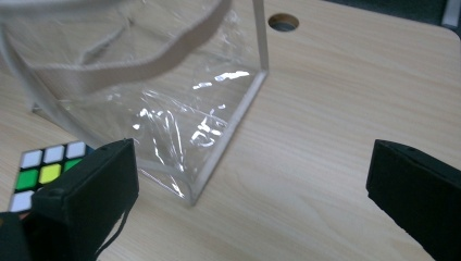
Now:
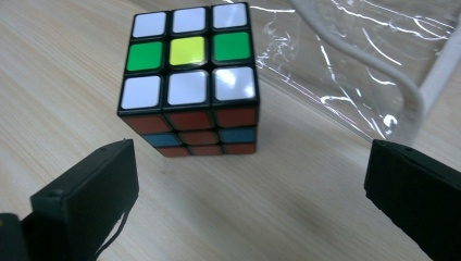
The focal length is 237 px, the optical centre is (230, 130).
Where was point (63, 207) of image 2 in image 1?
on the gripper
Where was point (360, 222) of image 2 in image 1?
[168, 248]
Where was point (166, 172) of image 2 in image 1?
hidden
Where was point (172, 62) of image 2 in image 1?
[41, 181]
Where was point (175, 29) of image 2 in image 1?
[45, 161]
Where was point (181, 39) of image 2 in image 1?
[47, 167]
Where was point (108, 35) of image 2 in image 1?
[21, 144]
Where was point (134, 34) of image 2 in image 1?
[21, 166]
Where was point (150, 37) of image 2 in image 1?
[31, 167]
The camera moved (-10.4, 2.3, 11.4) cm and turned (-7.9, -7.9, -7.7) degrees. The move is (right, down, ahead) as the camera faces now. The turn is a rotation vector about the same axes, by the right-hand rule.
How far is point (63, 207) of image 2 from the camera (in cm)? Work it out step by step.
In image 1: it moves with the camera, so can't triangulate
Estimated depth ~ 5.2 cm
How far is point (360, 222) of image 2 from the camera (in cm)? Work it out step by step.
In image 1: (168, 248)
Lens distortion: small
Corrected for the turn = (168, 248) rotated by (7.9, 7.9, 7.7) degrees = (192, 201)
Parallax in x = 192 - 360 = -168 px
Pixels from centre = 192 - 230 = -38 px
Depth = (focal length * move right - pixels from centre * move ahead) / parallax = (237 * (-10.4) - (-38) * 11.4) / (-168) = (-2464.8 - (-433.2)) / (-168) = -2031.6 / (-168) = 12.1 cm
